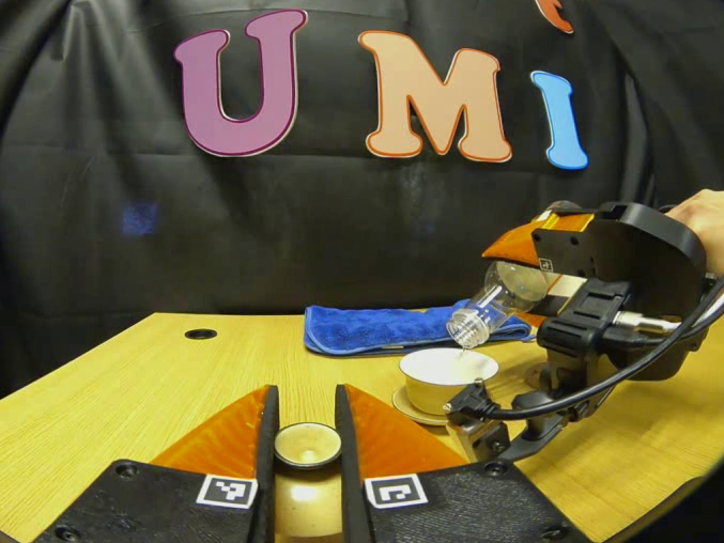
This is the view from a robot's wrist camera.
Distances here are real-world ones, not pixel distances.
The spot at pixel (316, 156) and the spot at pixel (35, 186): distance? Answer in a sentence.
My estimate is 56.1 centimeters.

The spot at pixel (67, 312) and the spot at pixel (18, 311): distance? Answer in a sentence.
My estimate is 11.5 centimeters.

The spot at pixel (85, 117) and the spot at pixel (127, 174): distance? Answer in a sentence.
My estimate is 18.0 centimeters.

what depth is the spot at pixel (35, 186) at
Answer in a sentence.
The camera is 40.3 centimeters from the spot at pixel (35, 186).

